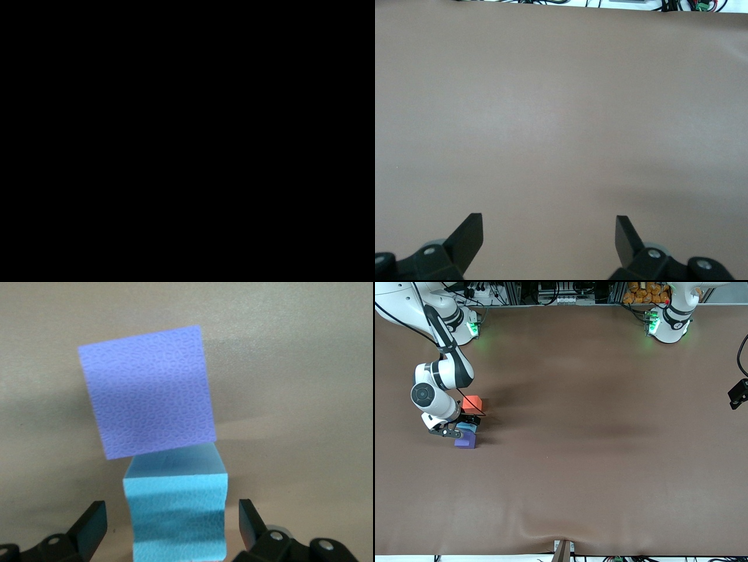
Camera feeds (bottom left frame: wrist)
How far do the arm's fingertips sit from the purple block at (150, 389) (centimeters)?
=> approx. 9.4 centimeters
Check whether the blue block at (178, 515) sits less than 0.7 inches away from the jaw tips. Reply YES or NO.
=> NO
